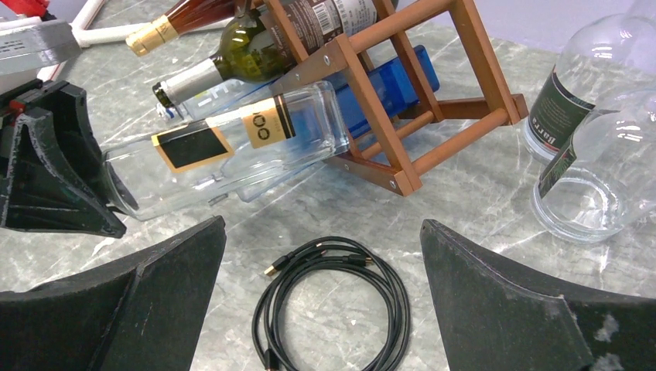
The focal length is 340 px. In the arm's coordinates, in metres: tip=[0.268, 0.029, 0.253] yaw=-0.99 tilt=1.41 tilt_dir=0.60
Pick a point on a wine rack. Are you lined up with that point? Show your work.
Wine rack: pixel (367, 107)
Spot straight below the gripper: (359, 317)
Offset right in the picture ≈ 0.024 m
Offset up in the picture ≈ 0.112 m
Picture right, in the arm's axes = (cos(yaw), sin(yaw)) = (cos(-0.99), sin(-0.99)) = (0.549, -0.836)
Picture up, in the arm's axes = (-sin(yaw), cos(yaw)) = (0.836, 0.549)
Move = offset right · picture right + offset up · picture up = 0.024 · (0.549, -0.836) + 0.112 · (0.836, 0.549) = (0.107, 0.041) m
Target = tip + move = (0.268, 0.029) + (0.107, 0.041) = (0.375, 0.070) m
Length of the move = √(0.107² + 0.041²) = 0.115 m
Lined up (within 0.02 m)? 0.115 ≥ 0.02, so no
